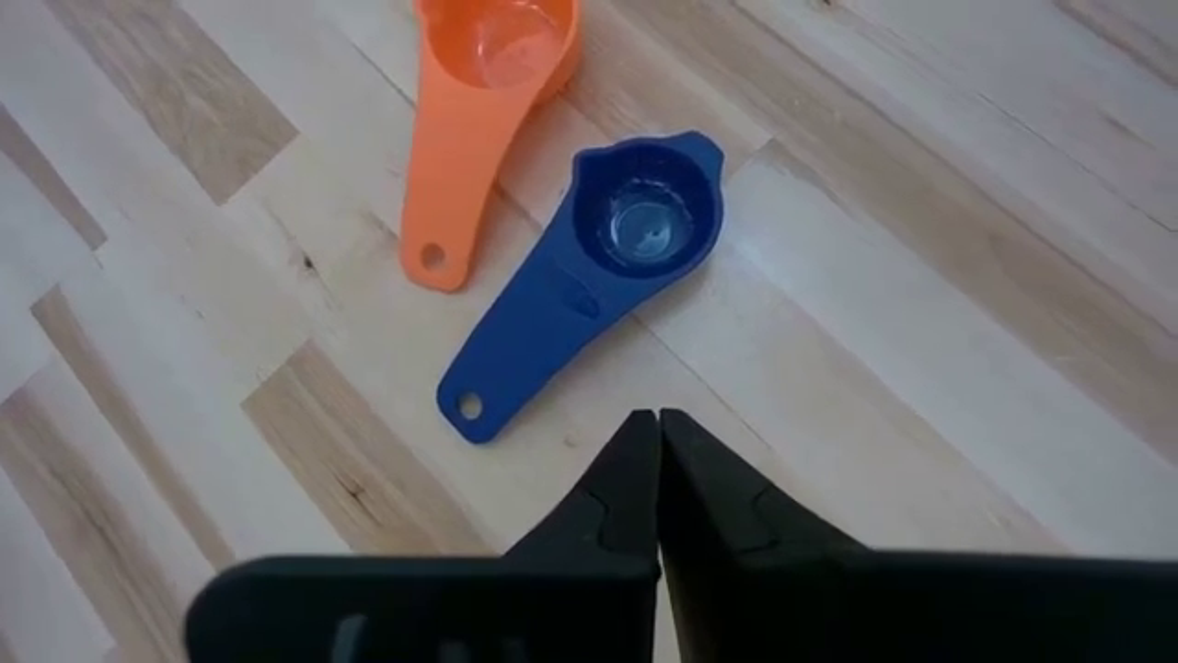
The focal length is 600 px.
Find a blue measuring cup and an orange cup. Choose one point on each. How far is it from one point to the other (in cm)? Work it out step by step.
Blue measuring cup: pixel (632, 232), depth ≈ 22.3 cm
Orange cup: pixel (501, 45), depth ≈ 22.4 cm
Gap across the image ≈ 8.6 cm
Depth gap = 22.4 - 22.3 = 0.1 cm
Distance = √(gap across the image² + depth gap²) = √(8.6² + 0.1²) = 8.6 cm
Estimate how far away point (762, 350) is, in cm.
21.3
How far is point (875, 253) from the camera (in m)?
0.215
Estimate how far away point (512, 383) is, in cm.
20.9
